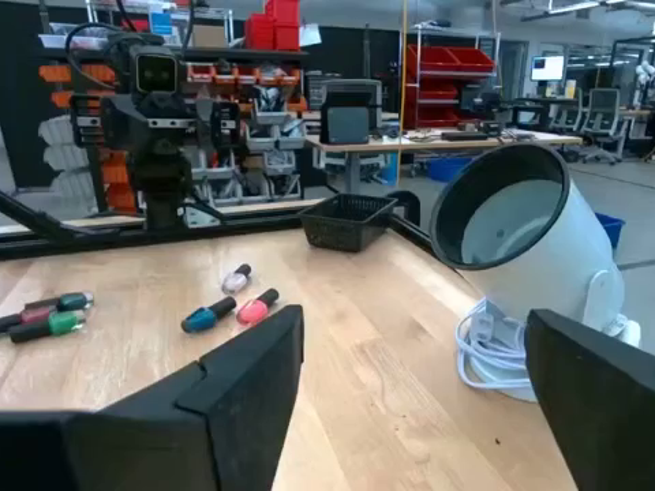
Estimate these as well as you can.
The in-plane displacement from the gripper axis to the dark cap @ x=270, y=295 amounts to 120 mm to the left and 167 mm down.
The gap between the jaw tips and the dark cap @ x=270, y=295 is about 406 mm.
